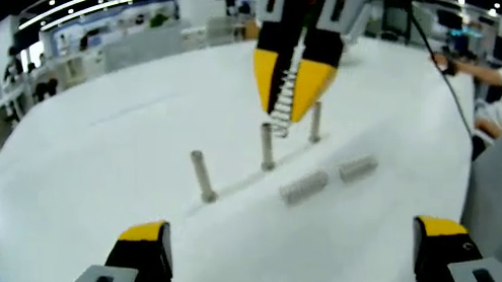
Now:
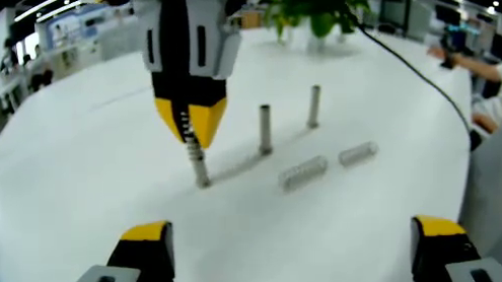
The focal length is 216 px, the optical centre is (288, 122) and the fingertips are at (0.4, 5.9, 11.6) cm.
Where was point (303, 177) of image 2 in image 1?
[304, 192]
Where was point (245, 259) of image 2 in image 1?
[249, 270]
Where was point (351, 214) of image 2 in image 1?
[351, 228]
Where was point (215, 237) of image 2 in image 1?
[219, 249]
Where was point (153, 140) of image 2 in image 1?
[159, 154]
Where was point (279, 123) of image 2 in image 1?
[281, 139]
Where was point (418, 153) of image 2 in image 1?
[419, 165]
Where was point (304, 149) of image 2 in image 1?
[306, 164]
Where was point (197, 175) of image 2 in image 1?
[202, 190]
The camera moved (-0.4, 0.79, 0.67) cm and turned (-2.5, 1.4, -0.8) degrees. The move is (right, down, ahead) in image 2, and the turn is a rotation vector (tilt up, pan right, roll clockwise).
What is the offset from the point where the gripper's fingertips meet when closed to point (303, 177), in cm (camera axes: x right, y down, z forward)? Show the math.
In image 1: (304, 192)
Lens distortion: small
With the camera's turn undone = (304, 192) rotated by (2.5, -1.4, 0.8) degrees = (298, 182)
Disparity in x = 298 − 303 = -5 px, too small to triangulate
Depth by eye ≈ 21.1 cm
Right of the camera = (x − centre x) × depth ÷ focal length = (303 − 288) × 21.1 ÷ 216 = 1.5 cm
Down from the camera = (y − centre y) × depth ÷ focal length = (177 − 122) × 21.1 ÷ 216 = 5.4 cm
From the fingertips = (right, down, depth) − fingertips = (1.5, 5.4, 21.1) − (0.4, 5.9, 11.6) = (1.1, -0.5, 9.5) cm
Would closing now pinch that exact spot? no
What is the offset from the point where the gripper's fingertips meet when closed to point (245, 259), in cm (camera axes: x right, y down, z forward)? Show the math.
In image 1: (249, 270)
Lens distortion: too large to triangulate
Depth by eye ≈ 13.5 cm
Right of the camera ≈ -3.2 cm
Down from the camera ≈ 10.1 cm
From the fingertips = (right, down, depth) − fingertips = (-3.2, 10.1, 13.5) − (0.4, 5.9, 11.6) = (-3.6, 4.2, 1.9) cm
Would closing now pinch that exact spot? no
